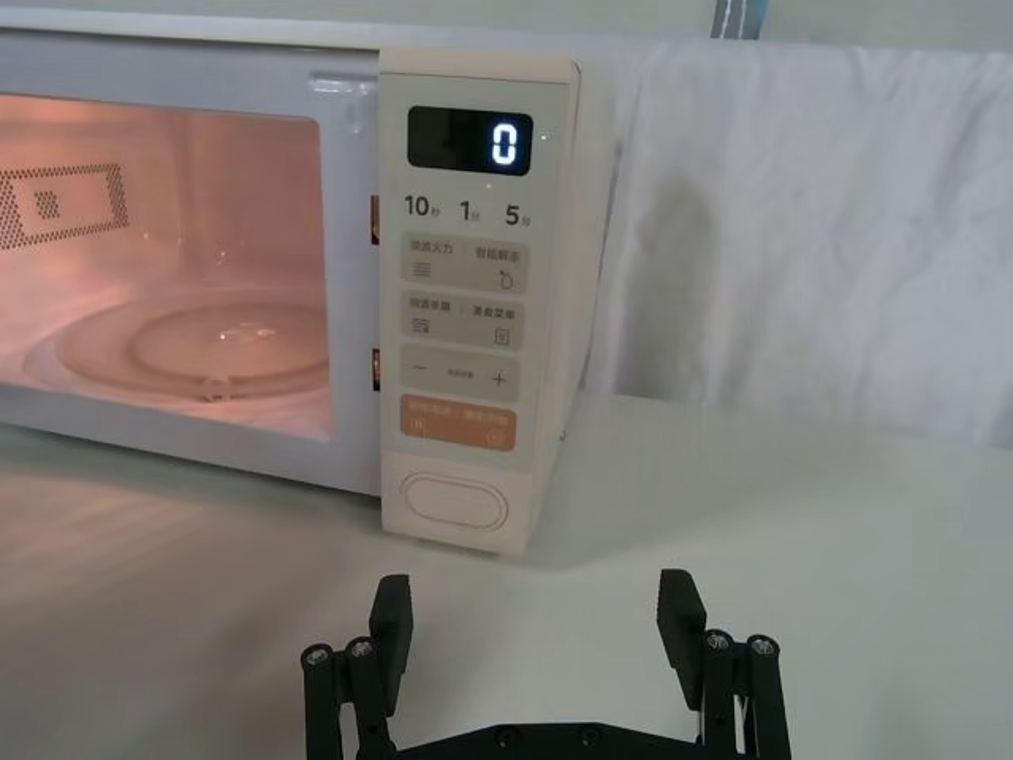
- less depth (the black display vs the orange key): black display
- gripper opening for the black display (inches): 1
- depth reading for the wide cream button (inches): 13
